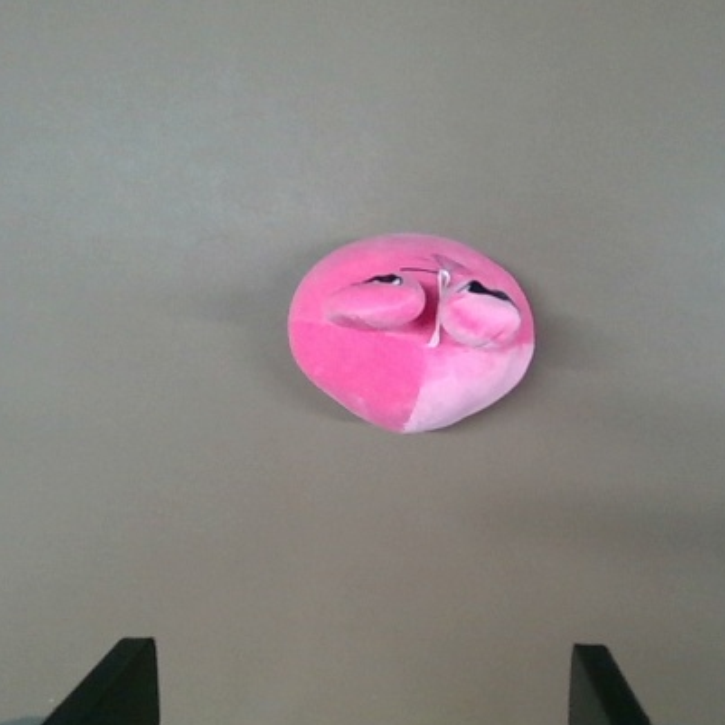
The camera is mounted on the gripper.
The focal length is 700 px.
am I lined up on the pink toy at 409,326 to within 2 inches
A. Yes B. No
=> B
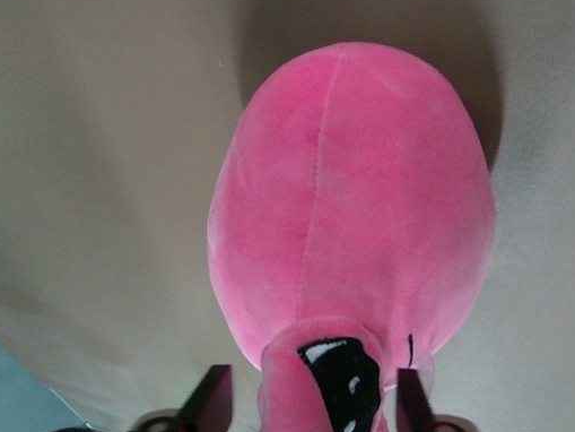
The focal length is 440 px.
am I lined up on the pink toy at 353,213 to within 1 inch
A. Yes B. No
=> B
